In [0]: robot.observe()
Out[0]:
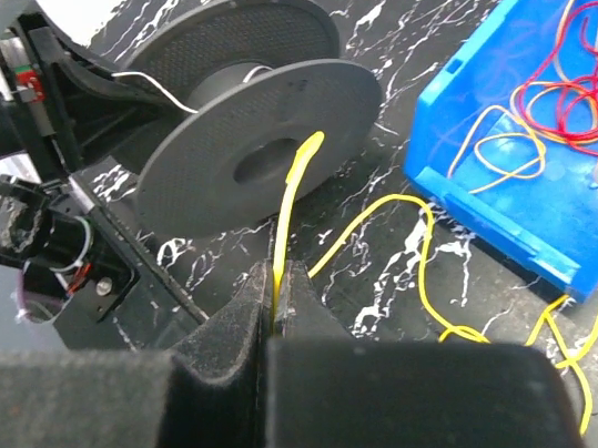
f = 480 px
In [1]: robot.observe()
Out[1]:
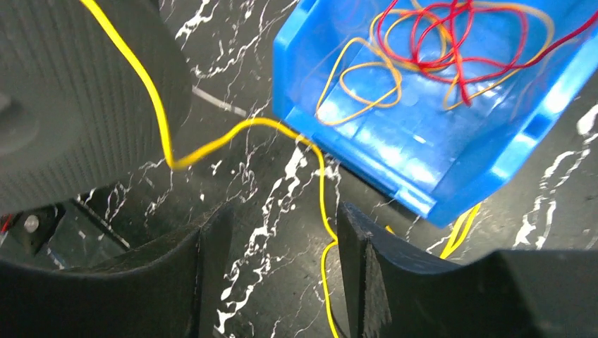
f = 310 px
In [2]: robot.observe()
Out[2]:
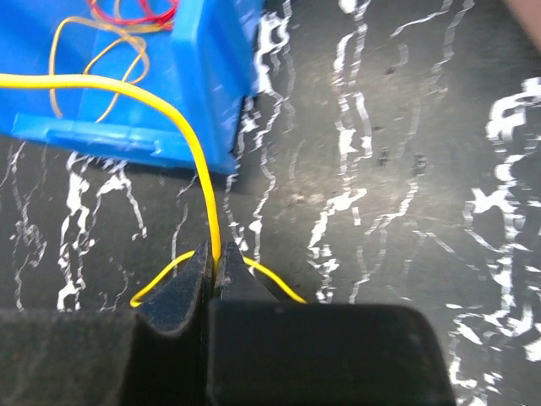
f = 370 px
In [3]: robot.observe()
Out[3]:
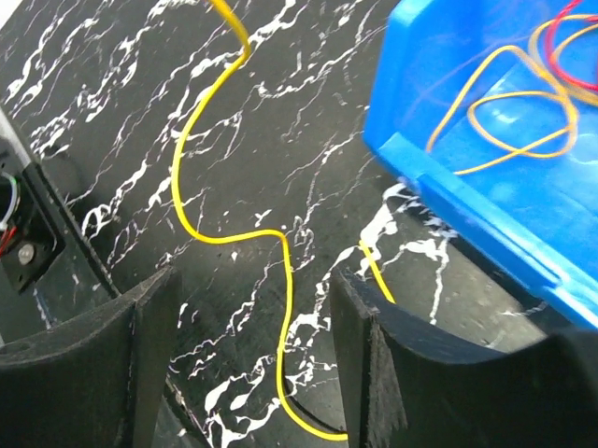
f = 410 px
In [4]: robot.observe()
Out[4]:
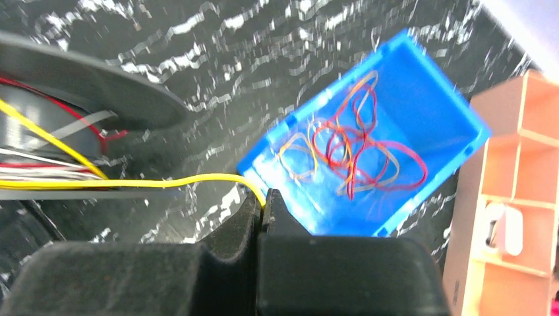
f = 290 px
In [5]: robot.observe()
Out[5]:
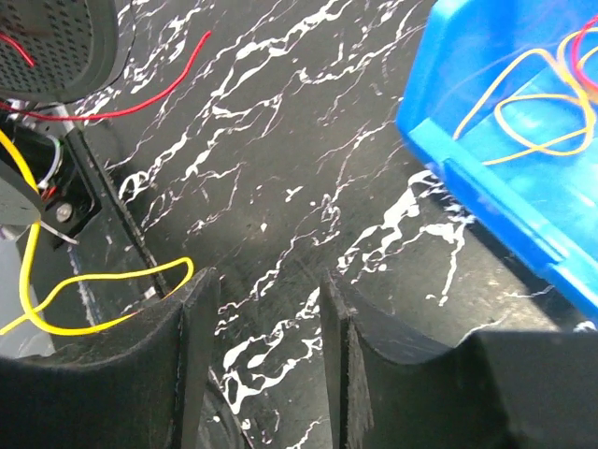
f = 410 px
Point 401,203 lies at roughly 28.0 cm from the camera.
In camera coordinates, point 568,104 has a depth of 25.3 cm.
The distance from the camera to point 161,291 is 34.1 cm.
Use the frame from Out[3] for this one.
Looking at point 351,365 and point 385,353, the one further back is point 351,365.
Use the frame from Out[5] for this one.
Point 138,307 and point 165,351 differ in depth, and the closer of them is point 165,351.
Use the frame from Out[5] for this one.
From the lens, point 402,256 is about 26.9 cm away.
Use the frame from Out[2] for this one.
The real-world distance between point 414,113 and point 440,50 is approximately 4.3 cm.
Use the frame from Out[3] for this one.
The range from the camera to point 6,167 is 42.9 cm.
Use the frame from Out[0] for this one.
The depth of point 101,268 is 53.2 cm.
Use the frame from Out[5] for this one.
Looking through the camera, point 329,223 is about 29.6 cm away.
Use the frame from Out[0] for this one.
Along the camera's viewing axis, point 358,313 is 40.4 cm out.
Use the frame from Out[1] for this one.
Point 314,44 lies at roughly 20.8 cm from the camera.
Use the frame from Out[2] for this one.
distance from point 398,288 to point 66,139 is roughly 21.9 cm
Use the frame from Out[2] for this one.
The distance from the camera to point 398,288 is 22.4 cm.
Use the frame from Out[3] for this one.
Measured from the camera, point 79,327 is 8.4 cm away.
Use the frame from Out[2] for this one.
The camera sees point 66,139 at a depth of 21.3 cm.
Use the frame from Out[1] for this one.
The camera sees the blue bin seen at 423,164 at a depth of 26.1 cm.
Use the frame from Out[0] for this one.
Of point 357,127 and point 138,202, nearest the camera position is point 138,202.
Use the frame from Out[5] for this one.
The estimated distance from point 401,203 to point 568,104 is 11.6 cm.
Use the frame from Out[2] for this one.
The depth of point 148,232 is 25.2 cm.
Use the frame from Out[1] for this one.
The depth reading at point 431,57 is 26.3 cm.
